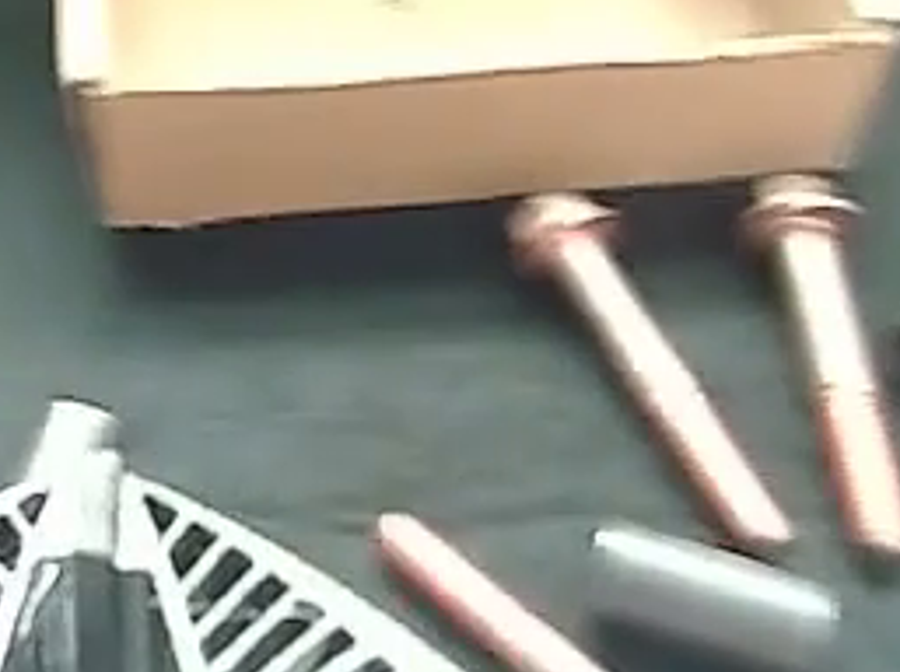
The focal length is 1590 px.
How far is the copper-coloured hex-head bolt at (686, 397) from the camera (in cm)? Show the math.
Real size ≈ 7.7 cm
Opposite edges: (534, 198), (789, 531)
Apparent size = √((789 − 534)² + (531 − 198)²) = 419 px
Distance from the camera = focal length × real size / apparent size = 1590 × 7.7 / 419 = 29.2 cm
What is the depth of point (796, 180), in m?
0.32
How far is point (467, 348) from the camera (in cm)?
29.6
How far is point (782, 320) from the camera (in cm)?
30.4
